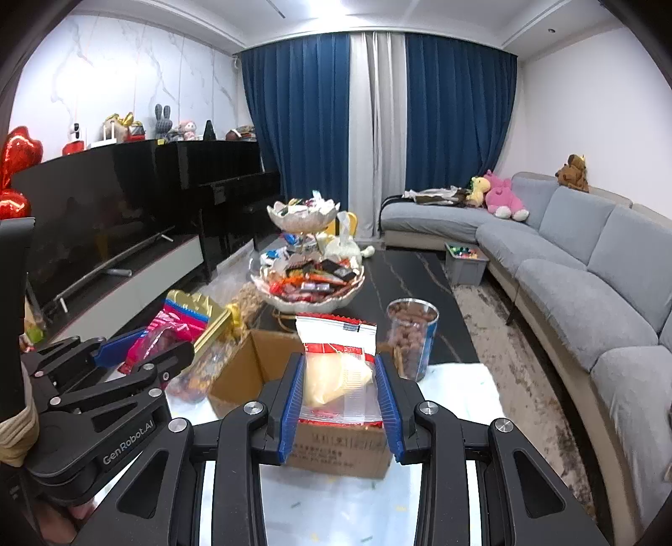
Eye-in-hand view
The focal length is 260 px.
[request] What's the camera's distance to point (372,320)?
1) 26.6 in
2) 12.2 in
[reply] 1
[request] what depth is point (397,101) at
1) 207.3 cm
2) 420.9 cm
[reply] 1
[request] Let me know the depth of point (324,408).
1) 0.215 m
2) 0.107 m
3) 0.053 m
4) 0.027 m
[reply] 2
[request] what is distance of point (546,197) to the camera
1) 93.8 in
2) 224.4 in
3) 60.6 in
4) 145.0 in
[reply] 3
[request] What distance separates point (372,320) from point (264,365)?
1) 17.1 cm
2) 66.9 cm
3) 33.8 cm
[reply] 3
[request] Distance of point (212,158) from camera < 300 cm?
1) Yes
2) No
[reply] 1
